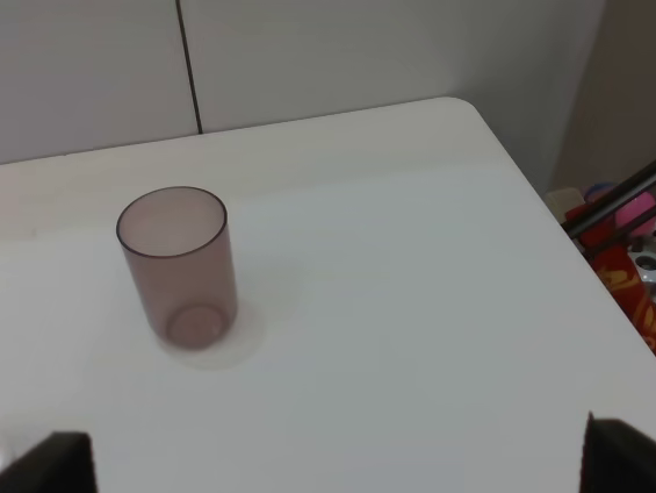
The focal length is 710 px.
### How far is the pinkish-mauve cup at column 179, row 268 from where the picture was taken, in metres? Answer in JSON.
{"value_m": 0.428}

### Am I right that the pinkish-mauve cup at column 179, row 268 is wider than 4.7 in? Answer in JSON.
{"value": false}

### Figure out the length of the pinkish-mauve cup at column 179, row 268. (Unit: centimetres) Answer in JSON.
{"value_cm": 11.0}

